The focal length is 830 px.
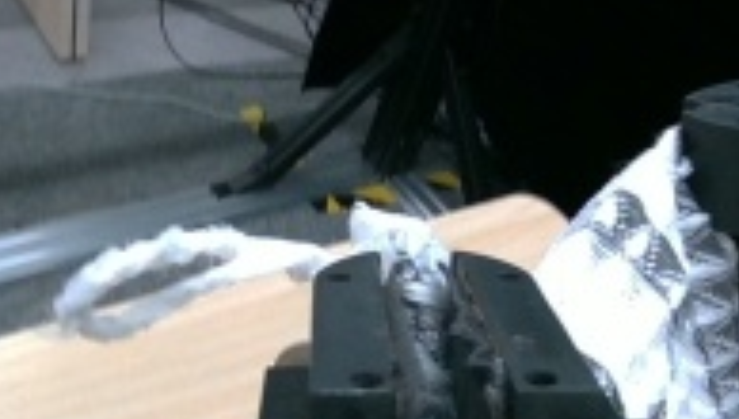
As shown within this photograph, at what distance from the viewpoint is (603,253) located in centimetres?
15.9

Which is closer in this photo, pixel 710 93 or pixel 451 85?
pixel 710 93

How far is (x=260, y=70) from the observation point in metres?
1.80

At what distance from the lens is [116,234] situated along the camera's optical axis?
1.32m

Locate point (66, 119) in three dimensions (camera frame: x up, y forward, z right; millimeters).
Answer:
(162, 1508, -553)

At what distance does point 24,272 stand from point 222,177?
0.41 meters

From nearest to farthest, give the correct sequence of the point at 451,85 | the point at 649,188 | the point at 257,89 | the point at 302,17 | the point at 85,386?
the point at 649,188 → the point at 85,386 → the point at 451,85 → the point at 257,89 → the point at 302,17

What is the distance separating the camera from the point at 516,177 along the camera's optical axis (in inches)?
57.96

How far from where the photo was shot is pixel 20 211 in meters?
1.32

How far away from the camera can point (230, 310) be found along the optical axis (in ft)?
1.51

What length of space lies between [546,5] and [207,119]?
2.221 feet

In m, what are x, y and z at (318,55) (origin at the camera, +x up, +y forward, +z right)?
(0.276, 1.513, -0.094)

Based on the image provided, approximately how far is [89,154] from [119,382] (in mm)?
1132

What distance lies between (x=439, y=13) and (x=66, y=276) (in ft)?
2.37

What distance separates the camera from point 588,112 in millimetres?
1301

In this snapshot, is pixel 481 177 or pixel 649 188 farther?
pixel 481 177

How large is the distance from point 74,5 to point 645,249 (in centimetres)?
157.7

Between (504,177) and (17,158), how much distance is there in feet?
2.78

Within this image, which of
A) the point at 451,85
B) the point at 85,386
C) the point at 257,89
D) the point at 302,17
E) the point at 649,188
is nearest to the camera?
the point at 649,188

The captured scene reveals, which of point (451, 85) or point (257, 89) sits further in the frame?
point (257, 89)

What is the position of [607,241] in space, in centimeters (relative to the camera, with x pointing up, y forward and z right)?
(-0.6, 16.1, 4.6)

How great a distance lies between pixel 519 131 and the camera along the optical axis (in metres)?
1.44

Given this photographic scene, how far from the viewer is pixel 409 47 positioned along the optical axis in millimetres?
1429
